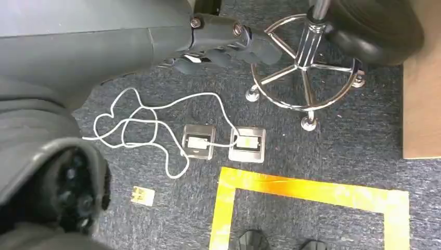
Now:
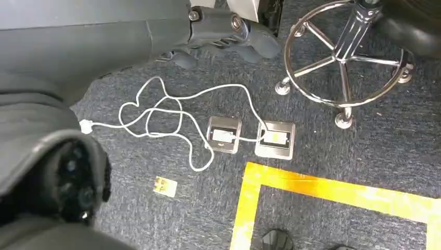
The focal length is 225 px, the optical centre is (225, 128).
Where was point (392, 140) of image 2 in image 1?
[351, 139]
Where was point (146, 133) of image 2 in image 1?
[122, 144]
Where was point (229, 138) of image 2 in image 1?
[203, 145]
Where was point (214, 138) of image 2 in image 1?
[189, 145]
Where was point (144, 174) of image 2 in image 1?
[121, 184]
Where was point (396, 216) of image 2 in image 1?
[357, 209]
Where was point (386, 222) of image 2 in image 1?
[350, 215]
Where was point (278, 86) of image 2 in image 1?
[248, 93]
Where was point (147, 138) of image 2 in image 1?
[123, 149]
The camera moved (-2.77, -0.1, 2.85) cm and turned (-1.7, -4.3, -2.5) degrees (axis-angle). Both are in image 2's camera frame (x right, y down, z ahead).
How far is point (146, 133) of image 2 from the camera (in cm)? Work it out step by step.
In image 1: (122, 144)
Lens distortion: small
With the camera's turn undone = (122, 144) rotated by (1.7, 4.3, 2.5) degrees = (141, 133)
Shift in x = 141 - 146 = -5 px, too small to triangulate
Depth ≈ 76.5 cm
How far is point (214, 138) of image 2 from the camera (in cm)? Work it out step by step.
In image 1: (189, 145)
Lens distortion: small
With the camera's turn undone = (189, 145) rotated by (1.7, 4.3, 2.5) degrees = (206, 137)
Shift in x = 206 - 214 = -8 px, too small to triangulate
Depth ≈ 69.1 cm
